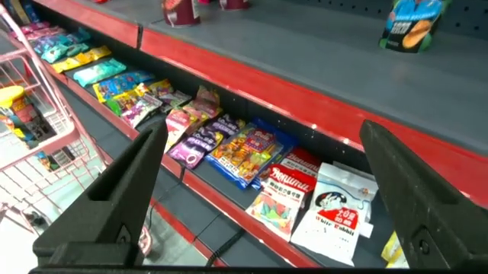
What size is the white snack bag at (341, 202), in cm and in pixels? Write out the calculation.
Real span ≈ 21.4 cm
Endpoints: (321, 253), (353, 173)
Span in pixels = √((353 − 321)² + (253 − 173)²) = 86 px
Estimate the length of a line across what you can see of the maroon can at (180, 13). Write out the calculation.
Real span ≈ 5.9 cm
Endpoints: (164, 13), (197, 13)
Span in pixels = 197 − 164 = 33 px
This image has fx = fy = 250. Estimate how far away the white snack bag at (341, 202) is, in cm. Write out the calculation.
Distance from the camera = focal length × real span ÷ span in pixels = 250 × 21.4 ÷ 86 = 62.2 cm
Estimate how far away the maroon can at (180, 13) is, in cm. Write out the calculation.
Distance from the camera = focal length × real span ÷ span in pixels = 250 × 5.9 ÷ 33 = 44.7 cm
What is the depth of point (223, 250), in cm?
99.1
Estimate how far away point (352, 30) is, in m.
0.46
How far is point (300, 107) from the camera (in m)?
0.31
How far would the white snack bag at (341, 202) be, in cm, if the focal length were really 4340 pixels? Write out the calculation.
Distance from the camera = focal length × real span ÷ span in pixels = 4340 × 21.4 ÷ 86 = 1080.0 cm
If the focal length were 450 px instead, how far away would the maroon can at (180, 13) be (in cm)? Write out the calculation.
Distance from the camera = focal length × real span ÷ span in pixels = 450 × 5.9 ÷ 33 = 80.5 cm
